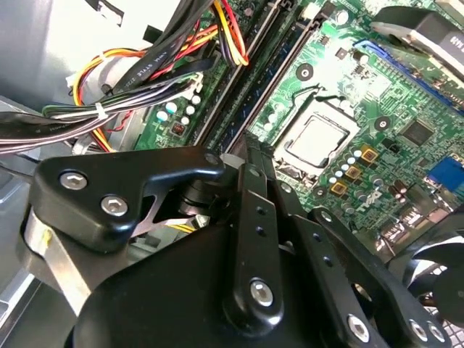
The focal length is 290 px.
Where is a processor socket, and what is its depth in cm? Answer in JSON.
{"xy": [321, 130], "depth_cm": 21.3}
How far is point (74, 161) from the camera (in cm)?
7.8
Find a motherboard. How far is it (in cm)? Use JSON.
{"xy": [350, 86], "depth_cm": 20.1}
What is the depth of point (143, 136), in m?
0.22
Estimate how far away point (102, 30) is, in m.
0.20
